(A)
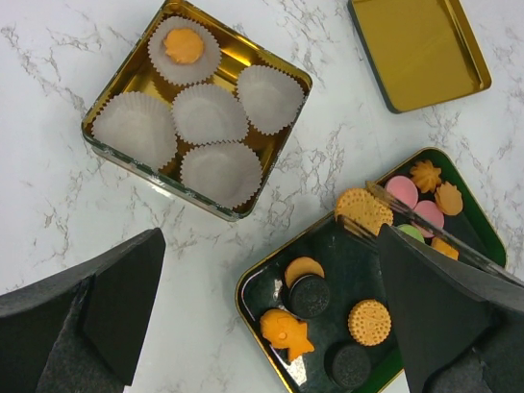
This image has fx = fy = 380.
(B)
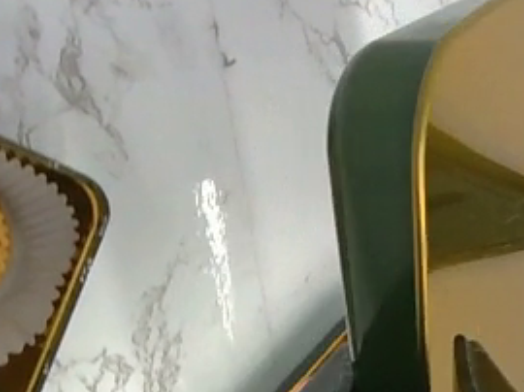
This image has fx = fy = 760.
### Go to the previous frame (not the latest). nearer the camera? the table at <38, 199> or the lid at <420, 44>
the table

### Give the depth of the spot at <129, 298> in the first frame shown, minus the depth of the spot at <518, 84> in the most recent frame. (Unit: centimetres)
-8.6 cm

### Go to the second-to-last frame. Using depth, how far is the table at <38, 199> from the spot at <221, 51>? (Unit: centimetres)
~23.6 cm

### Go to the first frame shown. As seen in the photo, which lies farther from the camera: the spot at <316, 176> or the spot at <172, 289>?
the spot at <316, 176>

